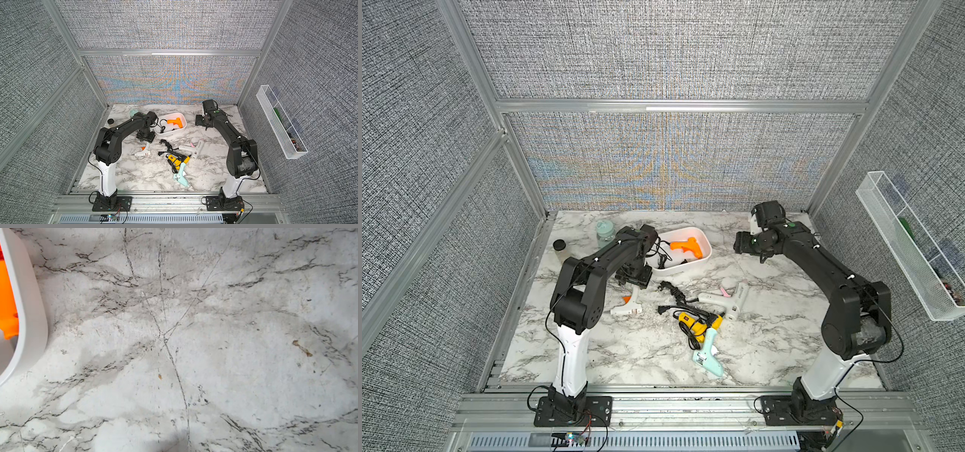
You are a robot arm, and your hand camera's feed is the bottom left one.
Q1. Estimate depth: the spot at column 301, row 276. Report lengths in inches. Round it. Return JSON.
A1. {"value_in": 10}

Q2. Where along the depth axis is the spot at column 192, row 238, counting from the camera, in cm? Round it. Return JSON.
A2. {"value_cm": 24}

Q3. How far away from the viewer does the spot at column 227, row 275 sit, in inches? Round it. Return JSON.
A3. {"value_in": 10}

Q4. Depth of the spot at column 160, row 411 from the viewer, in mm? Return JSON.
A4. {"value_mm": 238}

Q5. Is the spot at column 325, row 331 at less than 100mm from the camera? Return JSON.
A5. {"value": false}

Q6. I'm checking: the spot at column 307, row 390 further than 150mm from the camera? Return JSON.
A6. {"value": true}

